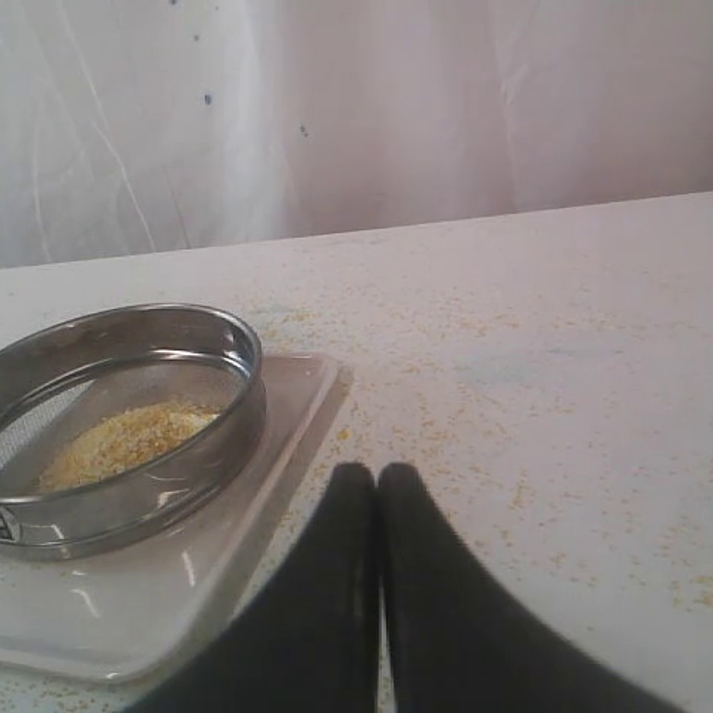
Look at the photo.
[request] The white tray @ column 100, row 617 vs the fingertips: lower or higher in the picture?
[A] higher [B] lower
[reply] B
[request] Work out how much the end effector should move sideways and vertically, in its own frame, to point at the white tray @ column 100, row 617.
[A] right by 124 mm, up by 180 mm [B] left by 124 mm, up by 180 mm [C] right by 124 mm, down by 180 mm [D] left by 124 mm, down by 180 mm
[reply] D
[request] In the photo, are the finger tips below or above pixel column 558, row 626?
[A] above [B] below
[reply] A
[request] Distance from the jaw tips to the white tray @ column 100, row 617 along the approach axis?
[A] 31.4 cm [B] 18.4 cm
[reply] B
